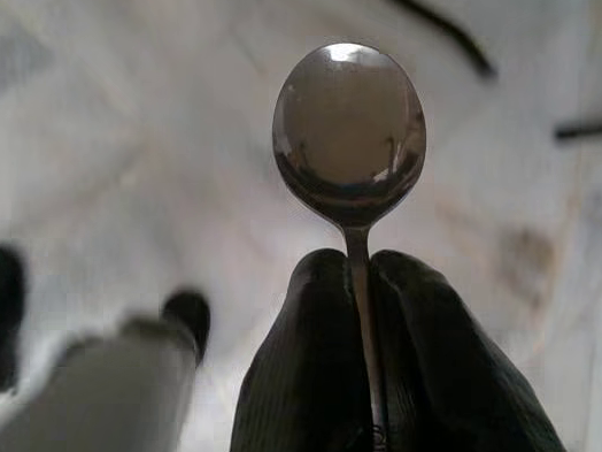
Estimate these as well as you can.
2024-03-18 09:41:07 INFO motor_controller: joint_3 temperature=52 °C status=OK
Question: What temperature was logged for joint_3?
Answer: The logged temperature for joint_3 was 52 °C.

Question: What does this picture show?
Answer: A shiny metal spoon is held upright between two dark gripper fingers above a pale, blurry floor.

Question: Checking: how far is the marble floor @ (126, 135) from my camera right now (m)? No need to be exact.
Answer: 0.65

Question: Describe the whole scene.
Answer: Two black, ridged gripper fingers pinch the handle of a shiny metal spoon, whose rounded bowl reflects the surroundings. Behind it is an out-of-focus pale floor with brownish marks. Blurry dark shapes appear at the left and upper right, and a greyish shape sits in the lower left.

